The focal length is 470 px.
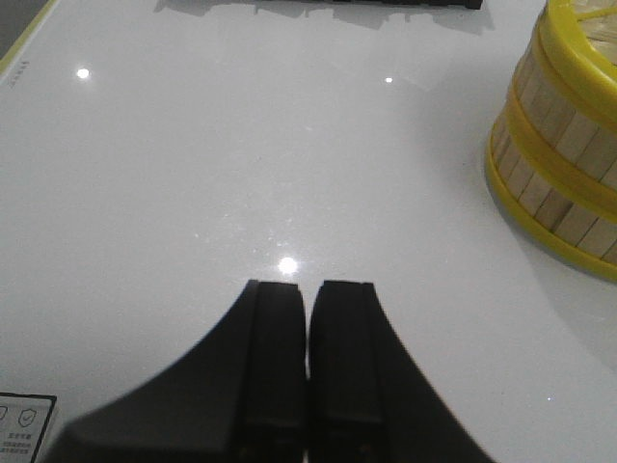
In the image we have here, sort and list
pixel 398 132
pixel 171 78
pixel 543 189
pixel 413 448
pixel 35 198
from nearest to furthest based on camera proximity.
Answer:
1. pixel 413 448
2. pixel 543 189
3. pixel 35 198
4. pixel 398 132
5. pixel 171 78

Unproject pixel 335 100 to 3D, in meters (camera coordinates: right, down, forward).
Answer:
(0.027, -0.111, 0.483)

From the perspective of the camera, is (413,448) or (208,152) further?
(208,152)

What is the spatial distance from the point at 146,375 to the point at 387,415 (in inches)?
10.67

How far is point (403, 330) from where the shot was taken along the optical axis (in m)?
0.33

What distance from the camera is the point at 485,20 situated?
1.900ft

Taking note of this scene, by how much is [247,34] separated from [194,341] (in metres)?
0.38

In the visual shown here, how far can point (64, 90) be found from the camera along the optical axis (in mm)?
485

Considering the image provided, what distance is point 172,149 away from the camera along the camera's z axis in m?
0.43

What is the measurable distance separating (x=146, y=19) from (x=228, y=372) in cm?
58.2

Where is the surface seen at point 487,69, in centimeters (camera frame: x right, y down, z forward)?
(19.4, -15.3, 51.9)

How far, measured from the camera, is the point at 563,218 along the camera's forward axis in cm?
34.7

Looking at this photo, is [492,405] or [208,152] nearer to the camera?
[492,405]

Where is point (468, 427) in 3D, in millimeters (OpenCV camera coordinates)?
(97, 133, 291)

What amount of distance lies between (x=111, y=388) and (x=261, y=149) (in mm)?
230

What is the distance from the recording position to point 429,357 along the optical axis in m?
0.32

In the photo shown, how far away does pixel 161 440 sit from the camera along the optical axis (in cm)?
6.3

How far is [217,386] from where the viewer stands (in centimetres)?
7.5

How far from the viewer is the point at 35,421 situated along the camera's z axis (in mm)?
288

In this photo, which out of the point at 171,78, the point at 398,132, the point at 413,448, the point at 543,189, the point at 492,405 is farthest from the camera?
the point at 171,78

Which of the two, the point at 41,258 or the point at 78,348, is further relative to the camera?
the point at 41,258

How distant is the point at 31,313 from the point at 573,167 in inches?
15.15

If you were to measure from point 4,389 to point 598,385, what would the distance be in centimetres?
38.0
